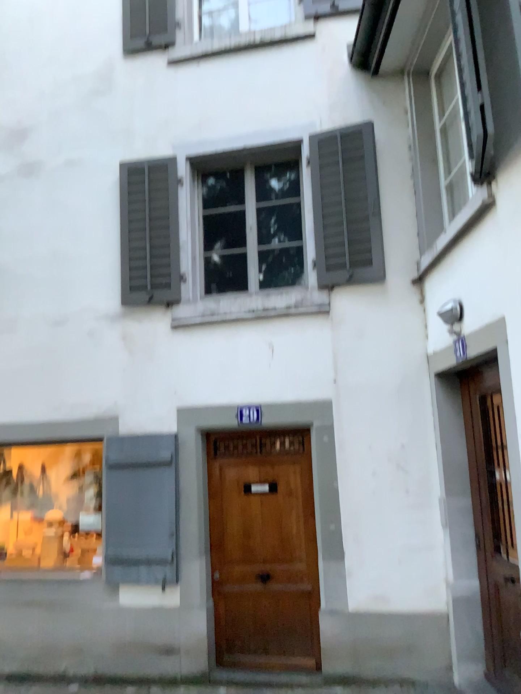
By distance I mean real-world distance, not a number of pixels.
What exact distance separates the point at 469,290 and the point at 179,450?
2.73 m

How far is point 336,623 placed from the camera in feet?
14.8

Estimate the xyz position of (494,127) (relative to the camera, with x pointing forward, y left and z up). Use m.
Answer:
(3.07, -1.24, 1.12)

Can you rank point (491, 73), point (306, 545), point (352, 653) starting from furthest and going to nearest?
point (306, 545) > point (352, 653) > point (491, 73)

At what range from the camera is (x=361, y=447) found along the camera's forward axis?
4.63 meters

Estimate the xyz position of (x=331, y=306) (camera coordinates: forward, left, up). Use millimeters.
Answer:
(4836, -597, 276)

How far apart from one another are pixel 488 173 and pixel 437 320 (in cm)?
135

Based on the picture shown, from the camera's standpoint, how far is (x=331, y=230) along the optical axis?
4.90 metres

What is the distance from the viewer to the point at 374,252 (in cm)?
480

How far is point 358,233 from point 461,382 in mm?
1484

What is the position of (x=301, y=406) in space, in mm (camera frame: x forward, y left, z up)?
(4820, -347, -557)

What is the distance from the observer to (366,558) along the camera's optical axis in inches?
177

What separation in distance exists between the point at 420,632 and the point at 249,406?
211 cm

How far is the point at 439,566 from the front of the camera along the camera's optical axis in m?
4.36

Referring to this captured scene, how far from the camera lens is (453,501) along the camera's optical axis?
4.39m

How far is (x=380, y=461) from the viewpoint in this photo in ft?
15.1

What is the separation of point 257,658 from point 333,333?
269 cm

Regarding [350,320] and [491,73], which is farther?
[350,320]

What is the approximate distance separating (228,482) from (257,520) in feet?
1.32

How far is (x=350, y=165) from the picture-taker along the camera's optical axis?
4.93m

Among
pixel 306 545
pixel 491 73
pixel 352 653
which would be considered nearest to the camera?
pixel 491 73

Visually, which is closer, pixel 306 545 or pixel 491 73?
pixel 491 73
